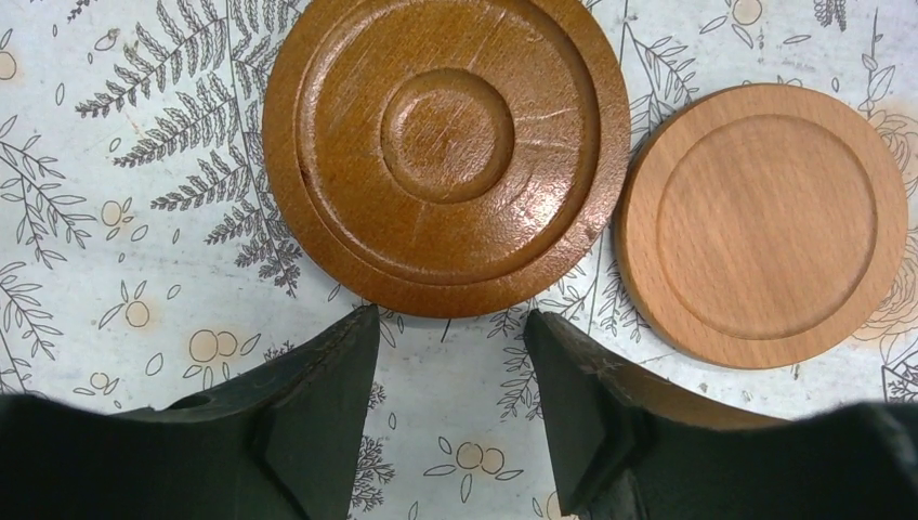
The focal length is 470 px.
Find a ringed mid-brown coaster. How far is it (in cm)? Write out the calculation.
Pixel: (760, 233)
Opposite edges: (730, 365), (795, 88)
Apparent size = sqrt((795 - 730)^2 + (365 - 88)^2) = 285 px
Real size: about 8.8 cm
Depth = focal length * real size / apparent size = 470 * 8.8 / 285 = 14.5 cm
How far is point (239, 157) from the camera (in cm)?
14.9
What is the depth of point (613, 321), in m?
0.154
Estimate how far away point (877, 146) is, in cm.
14.2
